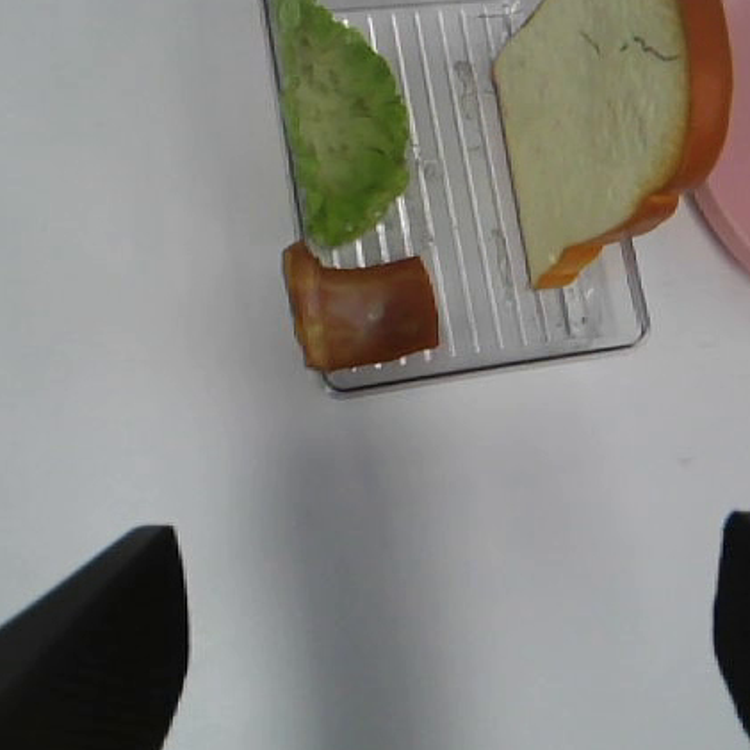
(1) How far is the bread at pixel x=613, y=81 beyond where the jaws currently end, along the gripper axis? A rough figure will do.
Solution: 23cm
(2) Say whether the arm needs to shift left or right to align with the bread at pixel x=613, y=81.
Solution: right
